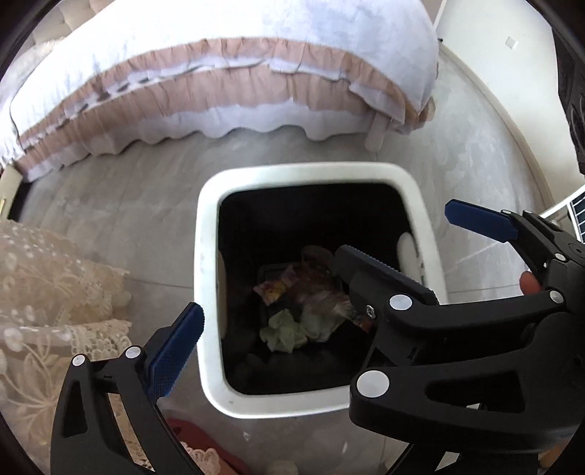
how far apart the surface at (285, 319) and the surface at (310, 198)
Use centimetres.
Just about 22.3 centimetres.
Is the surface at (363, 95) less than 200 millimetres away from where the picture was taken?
no
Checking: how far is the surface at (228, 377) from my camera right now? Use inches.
It's about 5.6 inches away.
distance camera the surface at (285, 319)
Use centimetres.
Maybe 35.7 centimetres.
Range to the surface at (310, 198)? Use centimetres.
The camera is 21.3 centimetres from the surface at (310, 198).
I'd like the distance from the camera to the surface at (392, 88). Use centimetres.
It's about 29.9 centimetres away.
